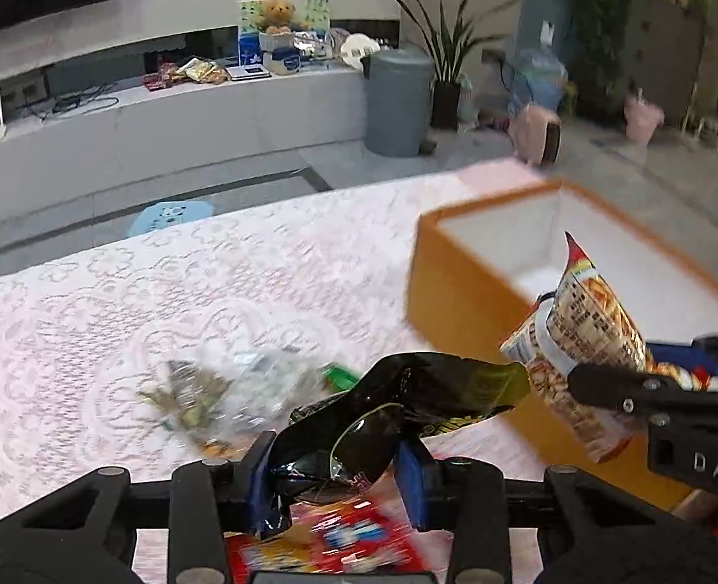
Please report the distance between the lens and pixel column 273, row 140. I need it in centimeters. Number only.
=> 174.5
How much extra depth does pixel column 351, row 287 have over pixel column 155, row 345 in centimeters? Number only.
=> 7.9
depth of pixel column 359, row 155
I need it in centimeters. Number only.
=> 179.0
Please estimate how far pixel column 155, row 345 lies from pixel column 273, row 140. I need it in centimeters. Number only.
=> 147.5
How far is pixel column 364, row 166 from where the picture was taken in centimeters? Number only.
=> 171.6
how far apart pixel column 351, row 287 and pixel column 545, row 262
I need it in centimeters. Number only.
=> 23.8
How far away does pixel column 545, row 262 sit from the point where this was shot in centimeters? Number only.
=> 54.2
